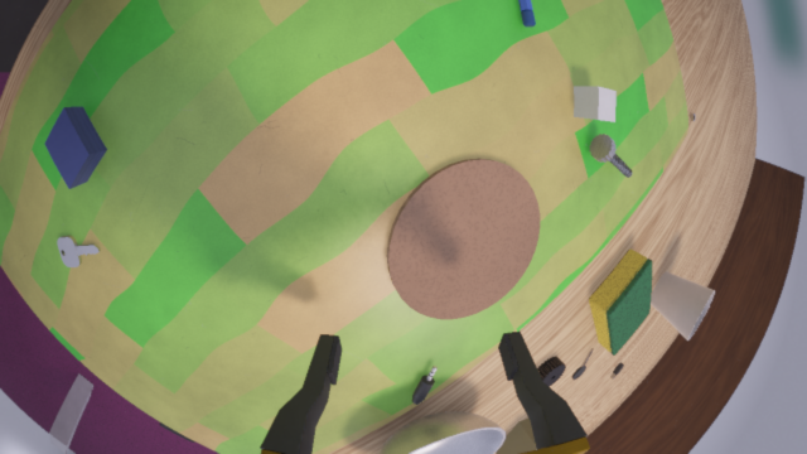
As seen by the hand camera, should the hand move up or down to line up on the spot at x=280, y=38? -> up
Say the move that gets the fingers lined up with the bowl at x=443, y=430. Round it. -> 2 cm to the right / 10 cm down
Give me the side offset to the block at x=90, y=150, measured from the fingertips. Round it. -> 15 cm to the left
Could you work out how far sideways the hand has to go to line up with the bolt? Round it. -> 12 cm to the right
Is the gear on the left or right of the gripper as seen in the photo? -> right
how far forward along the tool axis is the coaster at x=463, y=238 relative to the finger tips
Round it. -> 5 cm
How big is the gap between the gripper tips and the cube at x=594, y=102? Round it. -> 17 cm
